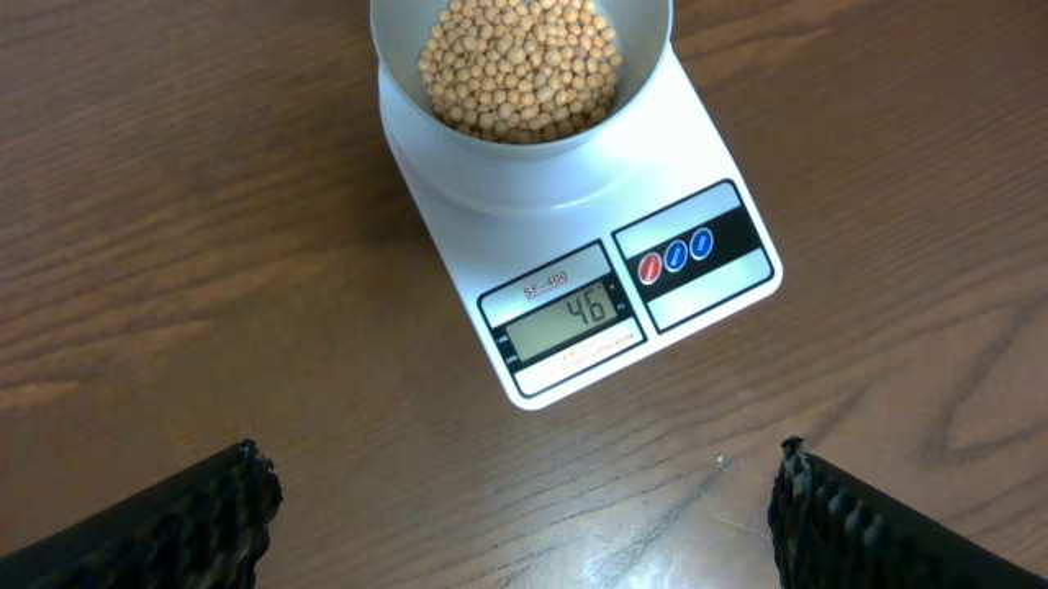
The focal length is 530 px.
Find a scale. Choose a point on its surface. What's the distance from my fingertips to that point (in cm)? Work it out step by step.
Where the fingertips would meet: pixel (524, 483), depth ≈ 9.5 cm
Scale: pixel (475, 246), depth ≈ 25.7 cm
Ahead = object depth - fingertip depth = 25.7 - 9.5 = 16.2 cm
Right of the fingertips ≈ -2.5 cm
Down from the fingertips ≈ -5.7 cm
Total distance = √(ahead² + right² + down²) = √(16.2² + (-2.5)² + (-5.7)²) = 17.4 cm
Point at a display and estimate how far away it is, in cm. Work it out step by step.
Position in the image: (565, 310)
Edge pixels: (513, 343), (608, 299)
Size in the image = √((608 - 513)² + (343 - 299)²) = 105 px
True size ≈ 5.1 cm
Distance = focal length · true size / size in the image = 530 · 5.1 / 105 = 25.7 cm
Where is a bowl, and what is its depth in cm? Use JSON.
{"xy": [521, 74], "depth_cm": 23.9}
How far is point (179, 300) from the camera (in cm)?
27.6
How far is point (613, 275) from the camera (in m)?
0.260
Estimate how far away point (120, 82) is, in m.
0.292
